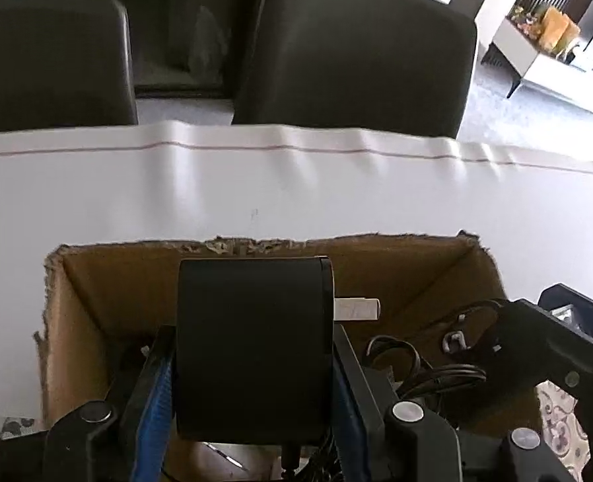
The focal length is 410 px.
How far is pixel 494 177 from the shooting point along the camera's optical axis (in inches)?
20.04

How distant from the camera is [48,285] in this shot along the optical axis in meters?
0.15

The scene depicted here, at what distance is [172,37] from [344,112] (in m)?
1.08

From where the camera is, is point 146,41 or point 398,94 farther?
point 146,41

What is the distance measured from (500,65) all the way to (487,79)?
0.18 metres

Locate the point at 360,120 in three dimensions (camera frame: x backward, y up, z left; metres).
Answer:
(-0.641, 0.195, -0.108)

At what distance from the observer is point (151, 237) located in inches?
13.29

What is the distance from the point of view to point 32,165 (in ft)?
1.11

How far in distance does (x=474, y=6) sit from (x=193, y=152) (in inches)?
114.50

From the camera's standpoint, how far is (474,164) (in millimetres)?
510

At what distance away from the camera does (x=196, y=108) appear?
4.758 ft

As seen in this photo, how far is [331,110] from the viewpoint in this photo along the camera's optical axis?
62.1cm

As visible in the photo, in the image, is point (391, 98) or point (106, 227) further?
point (391, 98)

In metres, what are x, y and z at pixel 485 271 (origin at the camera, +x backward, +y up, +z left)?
(-0.222, -0.018, -0.113)

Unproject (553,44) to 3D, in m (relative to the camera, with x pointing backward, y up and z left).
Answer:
(-1.875, 1.147, -1.587)

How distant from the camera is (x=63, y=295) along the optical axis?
15.5cm

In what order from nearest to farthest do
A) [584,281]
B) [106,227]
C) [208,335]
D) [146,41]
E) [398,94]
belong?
[208,335] → [106,227] → [584,281] → [398,94] → [146,41]

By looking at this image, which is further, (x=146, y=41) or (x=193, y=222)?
(x=146, y=41)

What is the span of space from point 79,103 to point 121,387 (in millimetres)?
410

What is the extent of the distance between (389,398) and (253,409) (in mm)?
35

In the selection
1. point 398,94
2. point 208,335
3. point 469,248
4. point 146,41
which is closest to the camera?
point 208,335

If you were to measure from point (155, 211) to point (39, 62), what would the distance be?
22.7cm

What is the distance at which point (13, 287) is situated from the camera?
277 millimetres
